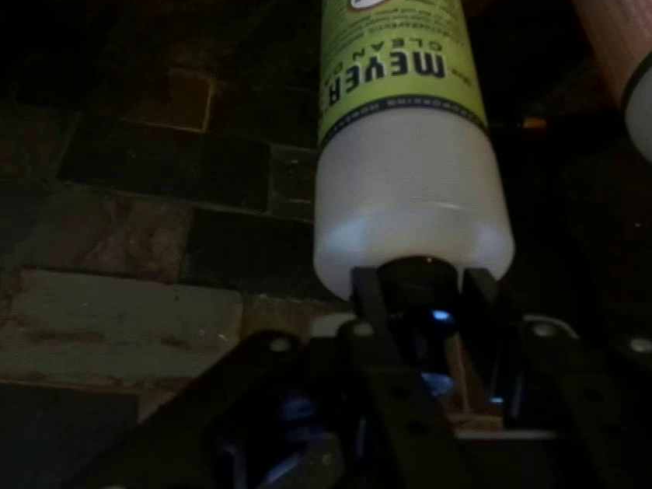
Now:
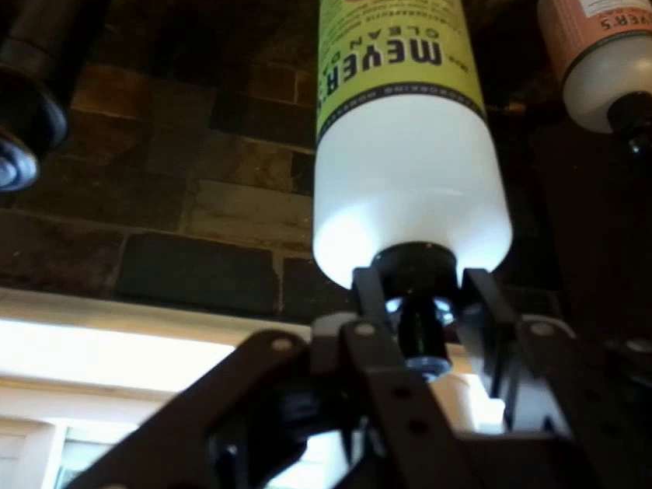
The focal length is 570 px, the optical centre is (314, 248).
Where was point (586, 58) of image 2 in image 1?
out of view
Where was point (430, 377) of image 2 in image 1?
moved
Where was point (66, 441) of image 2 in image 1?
out of view
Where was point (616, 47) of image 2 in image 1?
out of view
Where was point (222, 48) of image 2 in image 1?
[97, 51]
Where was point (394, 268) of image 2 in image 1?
moved
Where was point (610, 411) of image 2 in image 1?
on the gripper
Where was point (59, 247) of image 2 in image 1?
out of view
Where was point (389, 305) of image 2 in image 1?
moved
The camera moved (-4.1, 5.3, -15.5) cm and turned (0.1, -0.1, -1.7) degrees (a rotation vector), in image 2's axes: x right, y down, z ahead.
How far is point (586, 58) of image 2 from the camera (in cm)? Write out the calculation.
In image 1: out of view, so can't triangulate
Depth by eye ≈ 35.4 cm
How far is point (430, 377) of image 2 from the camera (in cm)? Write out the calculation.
In image 1: it moved, so can't triangulate
Depth by eye ≈ 15.8 cm
